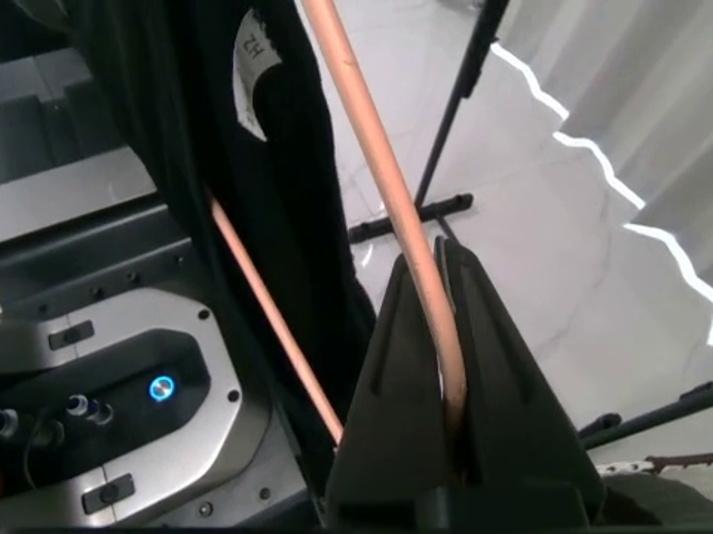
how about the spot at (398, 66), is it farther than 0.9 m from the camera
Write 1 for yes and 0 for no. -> 1
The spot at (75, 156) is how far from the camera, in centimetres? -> 38.4 cm or so.
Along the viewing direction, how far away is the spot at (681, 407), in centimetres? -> Roughly 69.9 cm from the viewpoint.
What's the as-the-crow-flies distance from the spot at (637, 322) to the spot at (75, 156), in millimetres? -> Estimated: 1387 mm.
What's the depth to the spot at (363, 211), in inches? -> The camera is 54.1 in from the spot at (363, 211).
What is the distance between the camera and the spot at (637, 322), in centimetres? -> Roughly 129.7 cm.
